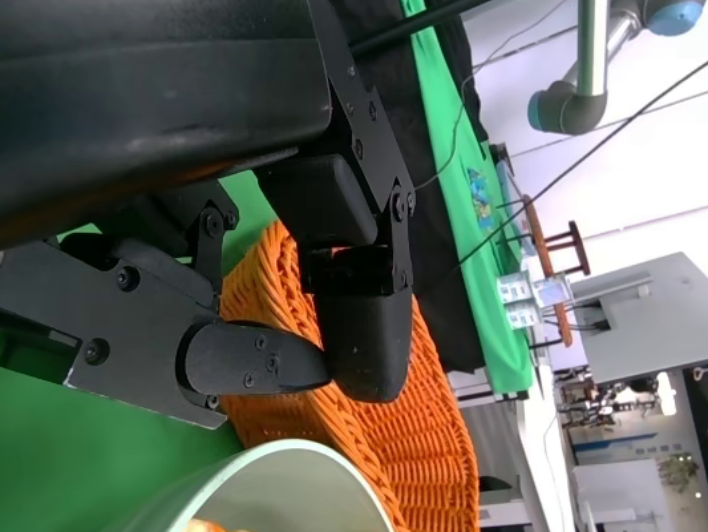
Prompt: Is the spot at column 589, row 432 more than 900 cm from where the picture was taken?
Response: no

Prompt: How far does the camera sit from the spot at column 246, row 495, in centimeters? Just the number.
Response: 22.5

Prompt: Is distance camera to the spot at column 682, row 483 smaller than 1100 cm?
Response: yes

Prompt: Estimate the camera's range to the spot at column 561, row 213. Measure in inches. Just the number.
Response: 80.2

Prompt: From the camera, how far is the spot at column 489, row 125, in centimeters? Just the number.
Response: 193.1

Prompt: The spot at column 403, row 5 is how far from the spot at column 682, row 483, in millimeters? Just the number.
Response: 5576

